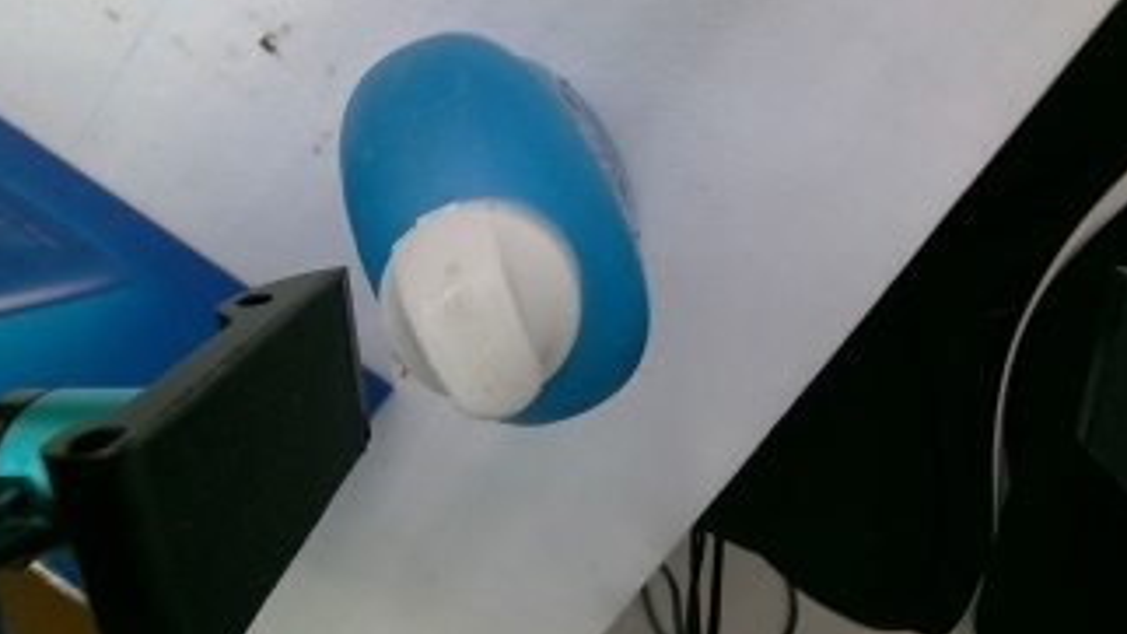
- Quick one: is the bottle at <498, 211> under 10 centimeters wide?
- yes
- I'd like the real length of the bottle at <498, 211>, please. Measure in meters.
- approximately 0.080 meters
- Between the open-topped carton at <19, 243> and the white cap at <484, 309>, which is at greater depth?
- the open-topped carton
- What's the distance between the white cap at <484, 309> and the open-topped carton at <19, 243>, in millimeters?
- approximately 208 millimeters
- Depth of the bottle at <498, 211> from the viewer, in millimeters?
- approximately 121 millimeters
